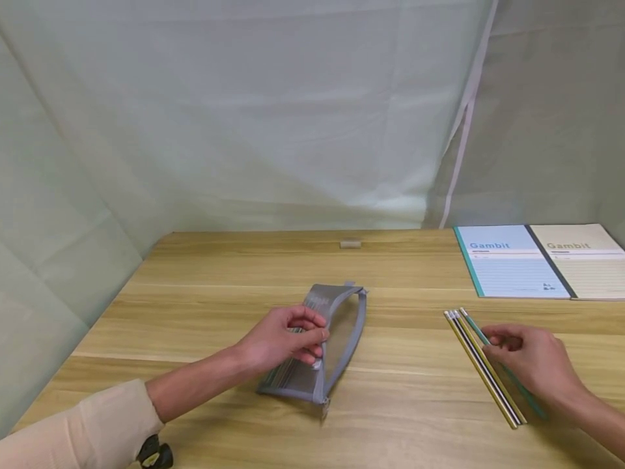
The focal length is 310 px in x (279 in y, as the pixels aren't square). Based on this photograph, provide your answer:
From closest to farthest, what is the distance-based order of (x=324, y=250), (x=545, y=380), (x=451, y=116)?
(x=545, y=380)
(x=451, y=116)
(x=324, y=250)

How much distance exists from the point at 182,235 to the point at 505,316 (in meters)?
0.71

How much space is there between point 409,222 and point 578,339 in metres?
0.36

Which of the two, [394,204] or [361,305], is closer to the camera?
[361,305]

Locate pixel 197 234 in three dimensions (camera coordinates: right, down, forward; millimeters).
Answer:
(-286, -1, 764)

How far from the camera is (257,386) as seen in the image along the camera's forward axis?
453 mm

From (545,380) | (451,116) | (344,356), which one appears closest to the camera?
(545,380)

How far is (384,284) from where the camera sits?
0.58 metres

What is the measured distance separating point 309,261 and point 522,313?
393 mm

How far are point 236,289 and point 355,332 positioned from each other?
0.836ft

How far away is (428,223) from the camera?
2.262ft

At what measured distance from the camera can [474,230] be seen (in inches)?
26.41

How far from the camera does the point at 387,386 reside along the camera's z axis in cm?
43.9

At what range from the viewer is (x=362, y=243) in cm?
67.8

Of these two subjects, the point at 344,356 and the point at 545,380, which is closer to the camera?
the point at 545,380

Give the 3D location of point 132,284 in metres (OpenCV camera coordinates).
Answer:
(-0.380, 0.118, 0.654)

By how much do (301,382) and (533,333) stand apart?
0.33 metres

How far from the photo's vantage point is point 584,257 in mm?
580

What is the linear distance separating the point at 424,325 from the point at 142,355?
18.60 inches

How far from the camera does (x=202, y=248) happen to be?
72.3 cm

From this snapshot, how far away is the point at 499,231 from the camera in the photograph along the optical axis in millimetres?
660

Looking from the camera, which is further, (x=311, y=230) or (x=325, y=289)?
(x=311, y=230)

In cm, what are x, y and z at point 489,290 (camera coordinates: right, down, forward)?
(31.6, 11.1, 54.1)
